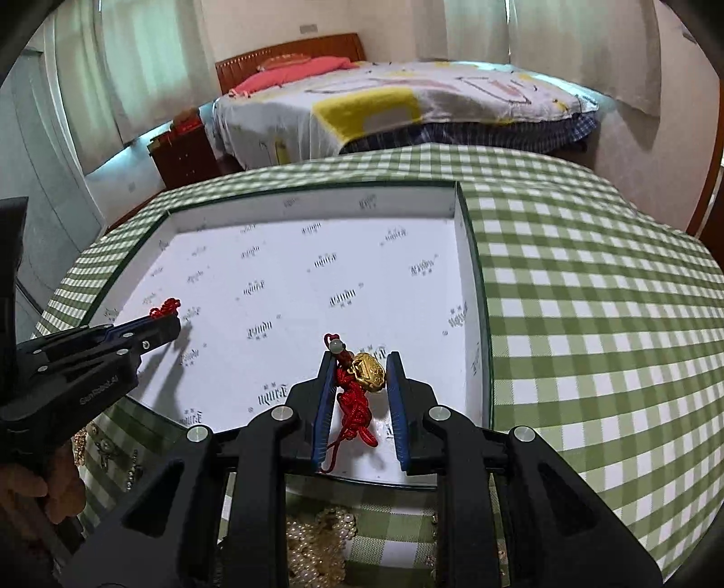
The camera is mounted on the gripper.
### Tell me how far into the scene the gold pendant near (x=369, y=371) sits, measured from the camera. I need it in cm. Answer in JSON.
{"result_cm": 12.2}

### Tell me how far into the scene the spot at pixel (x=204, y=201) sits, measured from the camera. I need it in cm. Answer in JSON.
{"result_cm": 25.8}

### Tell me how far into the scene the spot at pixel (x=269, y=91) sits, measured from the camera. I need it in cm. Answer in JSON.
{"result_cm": 124.7}

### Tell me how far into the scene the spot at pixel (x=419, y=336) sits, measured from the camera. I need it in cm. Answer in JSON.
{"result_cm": 15.6}

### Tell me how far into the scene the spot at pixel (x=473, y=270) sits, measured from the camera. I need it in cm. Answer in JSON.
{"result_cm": 14.7}

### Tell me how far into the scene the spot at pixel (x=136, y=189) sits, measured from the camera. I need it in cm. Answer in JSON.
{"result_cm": 168.4}

